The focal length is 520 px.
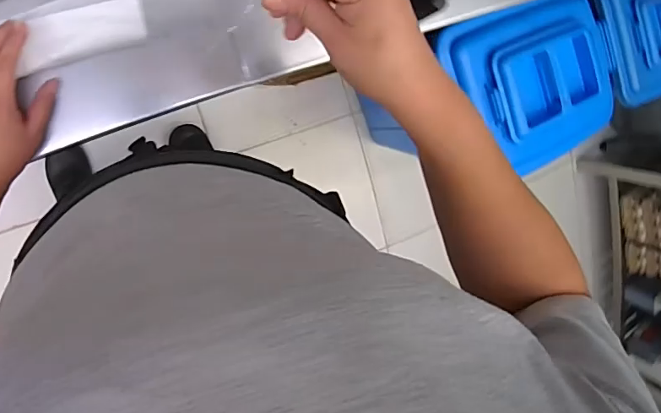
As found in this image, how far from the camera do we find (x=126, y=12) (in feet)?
1.373

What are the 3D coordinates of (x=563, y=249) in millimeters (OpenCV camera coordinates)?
(179, 34, 364)

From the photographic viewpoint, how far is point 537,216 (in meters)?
0.355

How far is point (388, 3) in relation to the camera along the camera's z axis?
28.0 cm

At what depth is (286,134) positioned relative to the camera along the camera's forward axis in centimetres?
137.7

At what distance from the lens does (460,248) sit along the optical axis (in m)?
0.380

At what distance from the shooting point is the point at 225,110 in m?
1.261

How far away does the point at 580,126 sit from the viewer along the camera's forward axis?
0.979m

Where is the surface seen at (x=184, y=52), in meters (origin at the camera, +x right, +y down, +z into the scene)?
(-0.261, -0.284, 0.895)

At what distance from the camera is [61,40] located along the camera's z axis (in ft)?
1.292

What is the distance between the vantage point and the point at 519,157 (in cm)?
91.7
